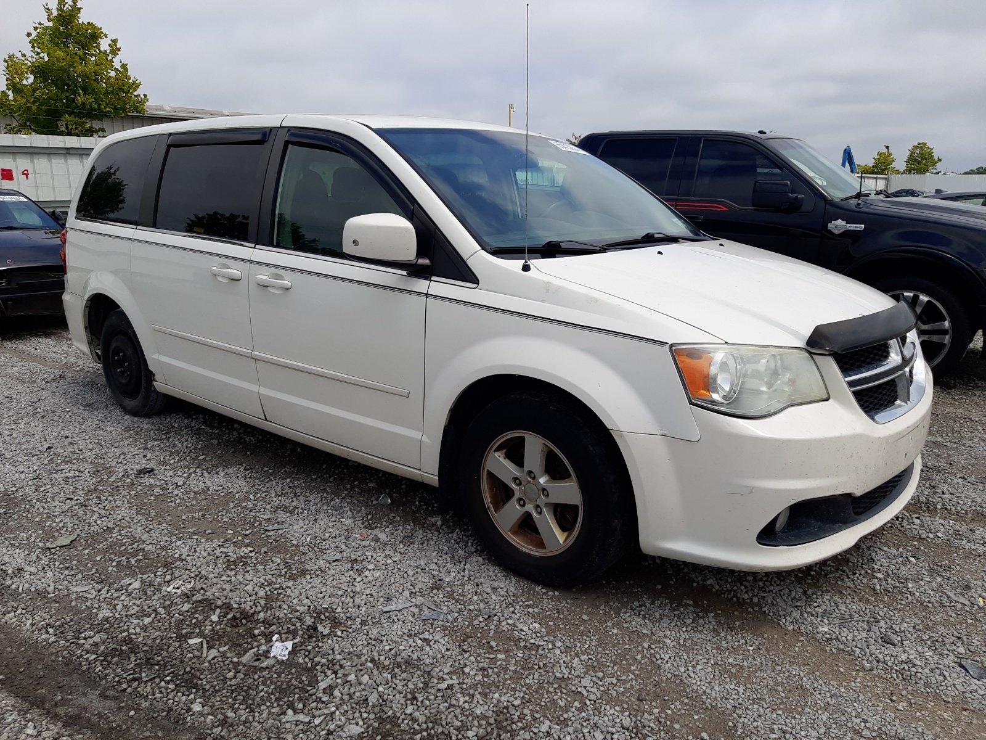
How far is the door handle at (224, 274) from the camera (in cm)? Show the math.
Opposite edges: (211, 272), (241, 275)
Physical size ~ 14.1 cm
Size in pixels = sqrt((241 - 211)**2 + (275 - 272)**2) = 30 px
Focal length ~ 740 px
Distance from the camera = focal length * physical size / size in pixels = 740 * 14.1 / 30 = 347.8 cm
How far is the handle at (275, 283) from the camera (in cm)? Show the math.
Opposite edges: (254, 278), (291, 286)
Physical size ~ 16.3 cm
Size in pixels = sqrt((291 - 254)**2 + (286 - 278)**2) = 38 px
Distance from the camera = focal length * physical size / size in pixels = 740 * 16.3 / 38 = 317.4 cm
